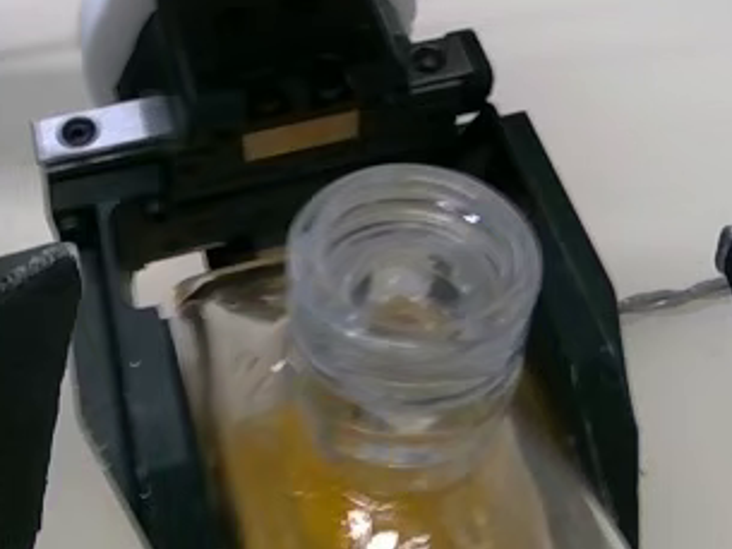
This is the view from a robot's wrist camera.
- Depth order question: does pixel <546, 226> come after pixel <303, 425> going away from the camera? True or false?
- true
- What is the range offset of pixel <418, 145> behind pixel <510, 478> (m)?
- approximately 0.035 m
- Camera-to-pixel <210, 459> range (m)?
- approximately 0.128 m
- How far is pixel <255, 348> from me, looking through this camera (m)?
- approximately 0.134 m
